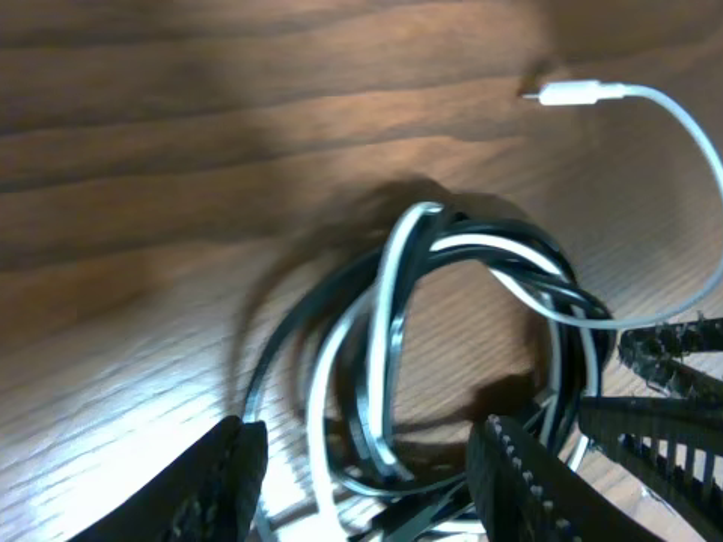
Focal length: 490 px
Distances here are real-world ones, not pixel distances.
- spatial distance the spot at pixel (451, 420) to the spot at pixel (544, 219): 8.4 centimetres
- the spot at pixel (536, 386) z-depth: 19.3 centimetres
- the spot at pixel (243, 431) z-depth: 8.0 centimetres
- less depth (the spot at pixel (646, 223) vs the spot at pixel (451, 420)): the spot at pixel (451, 420)
- the spot at pixel (173, 193) vs the spot at pixel (544, 219) closest: the spot at pixel (173, 193)
- distance from camera to the spot at pixel (11, 490): 11.4 centimetres
- distance the spot at pixel (646, 223) to the spot at pixel (173, 193): 20.0 centimetres
- distance the spot at pixel (243, 431) to the spot at pixel (536, 386): 14.5 centimetres
